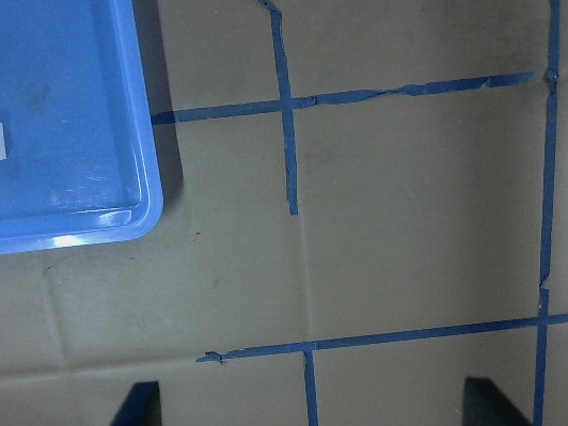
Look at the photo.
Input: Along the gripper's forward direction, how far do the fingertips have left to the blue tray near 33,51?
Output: 28.1cm
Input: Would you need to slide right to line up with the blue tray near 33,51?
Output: no
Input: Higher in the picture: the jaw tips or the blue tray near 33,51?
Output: the blue tray near 33,51
